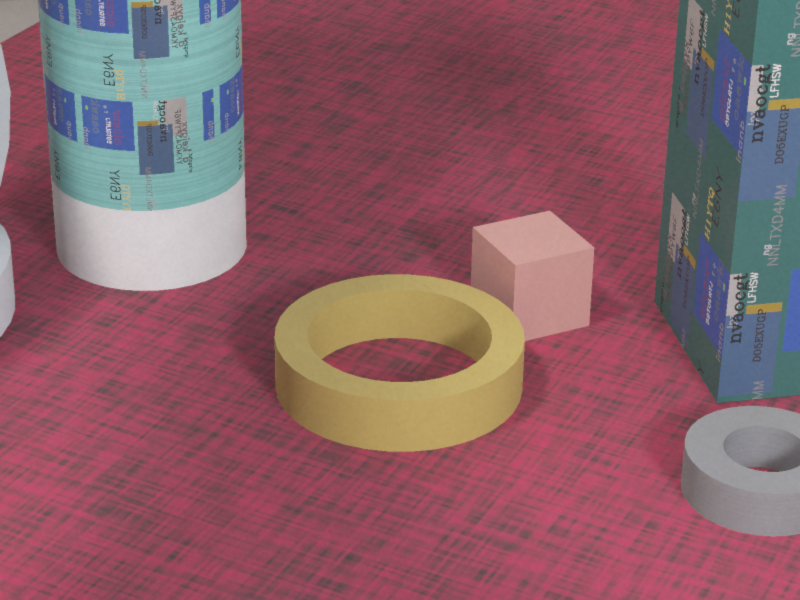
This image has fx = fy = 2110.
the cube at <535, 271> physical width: 0.054 m.
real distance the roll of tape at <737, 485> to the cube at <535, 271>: 0.155 m.
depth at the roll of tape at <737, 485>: 0.781 m.
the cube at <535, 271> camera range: 0.894 m.
